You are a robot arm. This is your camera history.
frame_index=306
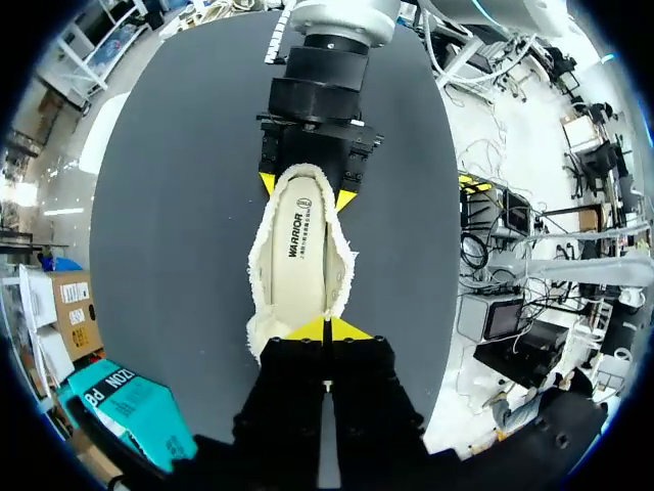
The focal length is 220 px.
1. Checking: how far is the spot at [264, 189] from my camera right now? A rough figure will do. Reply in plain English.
About 27 cm from the camera.
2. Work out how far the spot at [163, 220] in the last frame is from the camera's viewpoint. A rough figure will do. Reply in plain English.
Around 25 cm.
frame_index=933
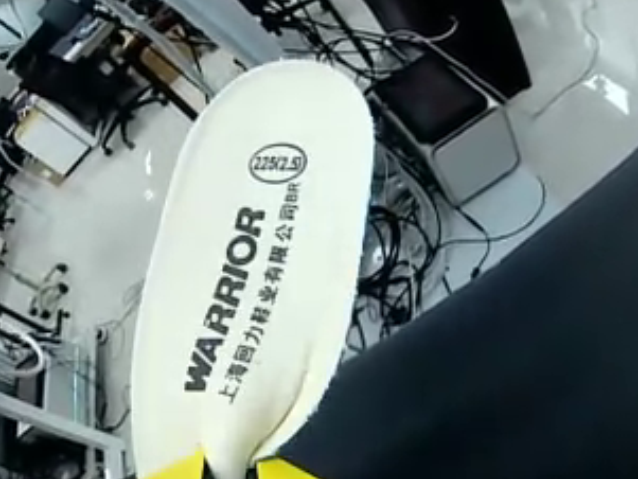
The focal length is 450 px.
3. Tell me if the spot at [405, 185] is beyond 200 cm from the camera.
no
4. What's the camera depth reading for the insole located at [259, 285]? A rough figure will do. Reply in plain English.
I'd estimate 12 cm.
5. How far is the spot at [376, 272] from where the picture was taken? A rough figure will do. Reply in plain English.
Roughly 114 cm.
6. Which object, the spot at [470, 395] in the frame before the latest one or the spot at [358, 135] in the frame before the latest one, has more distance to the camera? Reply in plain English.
My answer is the spot at [470, 395] in the frame before the latest one.
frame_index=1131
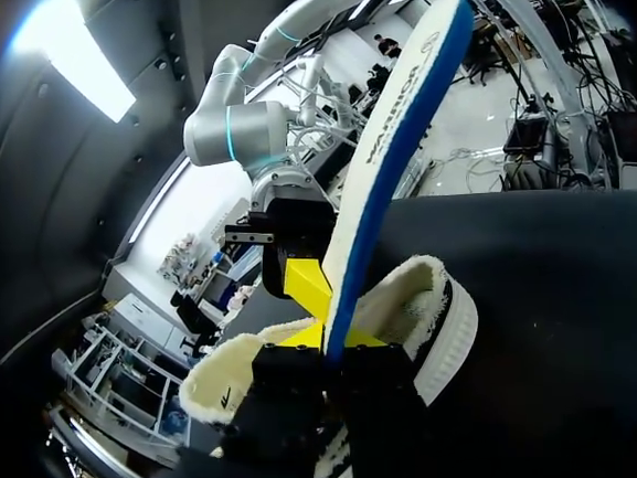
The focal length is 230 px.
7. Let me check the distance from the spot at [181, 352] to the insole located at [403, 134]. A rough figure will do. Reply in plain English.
The distance is about 435 cm.
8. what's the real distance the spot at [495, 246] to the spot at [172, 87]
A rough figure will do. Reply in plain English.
Around 434 cm, point to point.
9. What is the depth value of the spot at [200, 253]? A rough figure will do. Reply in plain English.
I'd say 424 cm.
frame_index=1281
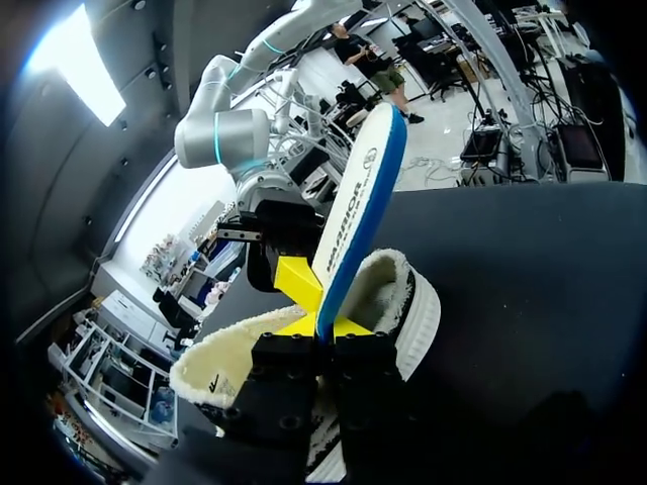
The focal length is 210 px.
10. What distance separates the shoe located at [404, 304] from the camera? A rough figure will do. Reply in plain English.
Around 11 cm.
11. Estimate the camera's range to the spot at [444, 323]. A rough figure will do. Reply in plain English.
I'd say 13 cm.
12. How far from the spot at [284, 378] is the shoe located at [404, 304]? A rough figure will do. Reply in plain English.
It comes to 7 cm.
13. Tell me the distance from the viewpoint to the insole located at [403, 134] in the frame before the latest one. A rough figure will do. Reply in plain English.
6 cm.
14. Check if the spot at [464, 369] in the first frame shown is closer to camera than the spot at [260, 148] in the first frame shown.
no
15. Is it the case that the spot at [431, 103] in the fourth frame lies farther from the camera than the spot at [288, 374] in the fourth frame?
yes
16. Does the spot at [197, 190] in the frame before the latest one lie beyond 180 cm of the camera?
yes
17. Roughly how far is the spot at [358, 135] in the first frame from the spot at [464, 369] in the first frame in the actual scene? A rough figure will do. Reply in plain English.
Straight line: 169 cm.
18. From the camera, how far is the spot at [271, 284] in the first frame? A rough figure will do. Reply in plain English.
Close to 24 cm.
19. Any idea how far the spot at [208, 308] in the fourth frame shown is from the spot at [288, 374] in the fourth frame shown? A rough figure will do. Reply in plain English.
I'd say 138 cm.
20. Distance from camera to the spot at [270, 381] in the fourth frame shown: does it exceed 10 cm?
no
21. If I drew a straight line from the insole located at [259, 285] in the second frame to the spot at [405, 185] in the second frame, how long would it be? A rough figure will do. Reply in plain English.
About 109 cm.
